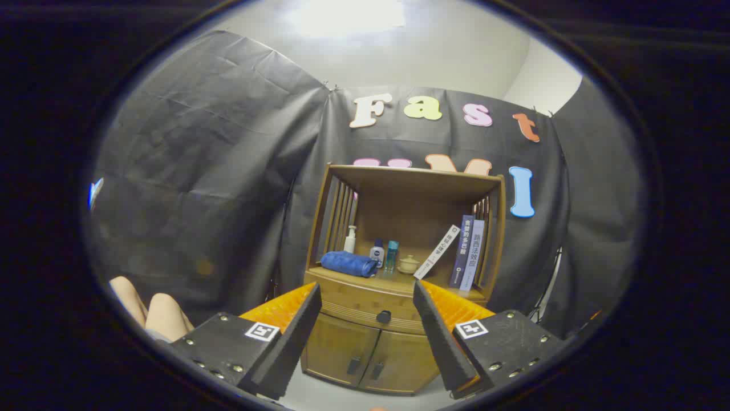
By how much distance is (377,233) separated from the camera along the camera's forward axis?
0.86m

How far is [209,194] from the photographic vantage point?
0.51 m

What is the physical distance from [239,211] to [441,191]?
2.691 ft

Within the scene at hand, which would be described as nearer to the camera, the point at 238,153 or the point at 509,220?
the point at 238,153

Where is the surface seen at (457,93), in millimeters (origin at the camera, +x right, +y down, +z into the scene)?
(596, -925, 905)

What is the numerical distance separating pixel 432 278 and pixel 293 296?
649mm

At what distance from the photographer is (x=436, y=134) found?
2.957 feet

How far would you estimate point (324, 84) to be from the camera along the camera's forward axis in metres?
1.12

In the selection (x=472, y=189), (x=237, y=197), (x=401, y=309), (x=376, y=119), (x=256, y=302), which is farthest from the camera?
(x=376, y=119)

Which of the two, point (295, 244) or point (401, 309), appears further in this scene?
point (295, 244)

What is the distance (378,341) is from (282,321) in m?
0.50

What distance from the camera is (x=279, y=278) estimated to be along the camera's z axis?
883mm

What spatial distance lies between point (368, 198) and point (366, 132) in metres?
0.49

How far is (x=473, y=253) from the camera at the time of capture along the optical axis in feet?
1.58

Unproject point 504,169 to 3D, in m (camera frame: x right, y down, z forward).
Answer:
(0.709, -0.264, 0.765)

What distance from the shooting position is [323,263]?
0.58 meters

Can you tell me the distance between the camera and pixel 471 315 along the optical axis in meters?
0.08
